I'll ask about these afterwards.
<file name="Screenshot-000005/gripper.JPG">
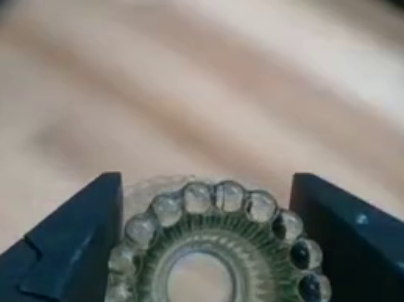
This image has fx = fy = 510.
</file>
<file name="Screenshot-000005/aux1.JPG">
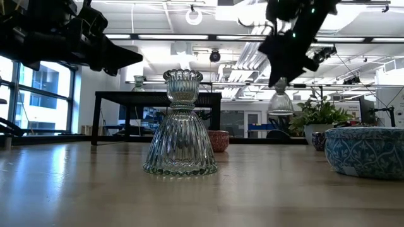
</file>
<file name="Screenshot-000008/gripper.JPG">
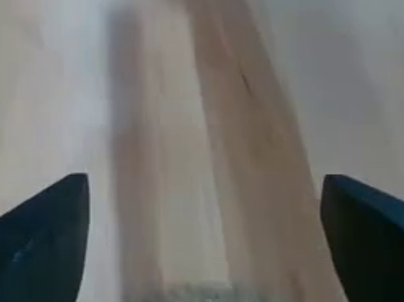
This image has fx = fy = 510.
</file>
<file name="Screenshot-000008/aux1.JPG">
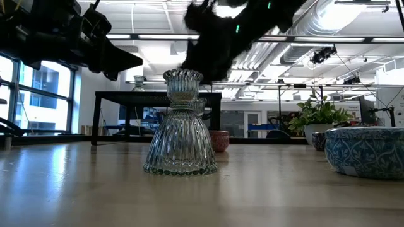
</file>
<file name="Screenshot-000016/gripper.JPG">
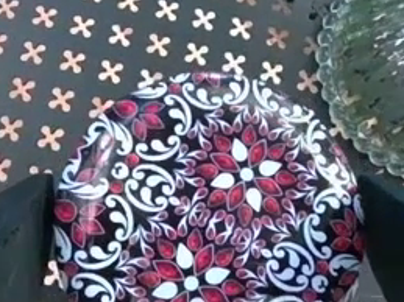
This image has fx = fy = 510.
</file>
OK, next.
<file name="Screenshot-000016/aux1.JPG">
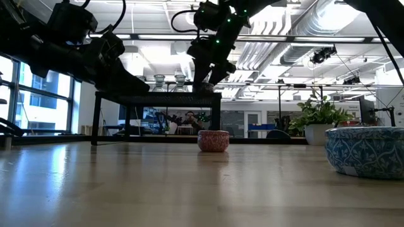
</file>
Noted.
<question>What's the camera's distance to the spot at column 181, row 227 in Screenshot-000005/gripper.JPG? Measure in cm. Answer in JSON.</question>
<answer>{"result_cm": 10.6}</answer>
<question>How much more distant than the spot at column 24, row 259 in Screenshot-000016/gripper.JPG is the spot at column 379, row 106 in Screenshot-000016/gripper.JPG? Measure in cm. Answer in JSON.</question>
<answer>{"result_cm": 4.6}</answer>
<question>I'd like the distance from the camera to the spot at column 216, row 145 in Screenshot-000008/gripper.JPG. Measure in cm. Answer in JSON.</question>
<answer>{"result_cm": 23.1}</answer>
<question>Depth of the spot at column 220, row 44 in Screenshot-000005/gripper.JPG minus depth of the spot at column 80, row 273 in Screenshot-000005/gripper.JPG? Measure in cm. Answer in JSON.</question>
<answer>{"result_cm": 21.8}</answer>
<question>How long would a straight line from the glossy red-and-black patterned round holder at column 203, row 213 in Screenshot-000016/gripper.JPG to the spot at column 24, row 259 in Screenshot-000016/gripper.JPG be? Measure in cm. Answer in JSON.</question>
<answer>{"result_cm": 3.2}</answer>
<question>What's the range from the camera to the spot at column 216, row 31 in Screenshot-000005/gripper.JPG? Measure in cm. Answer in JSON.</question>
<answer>{"result_cm": 28.9}</answer>
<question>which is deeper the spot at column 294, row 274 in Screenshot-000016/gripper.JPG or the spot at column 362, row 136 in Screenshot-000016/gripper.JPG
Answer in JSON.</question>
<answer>{"result": "spot at column 362, row 136 in Screenshot-000016/gripper.JPG"}</answer>
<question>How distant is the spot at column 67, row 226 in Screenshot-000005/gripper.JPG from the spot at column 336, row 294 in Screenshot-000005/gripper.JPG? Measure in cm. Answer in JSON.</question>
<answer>{"result_cm": 4.5}</answer>
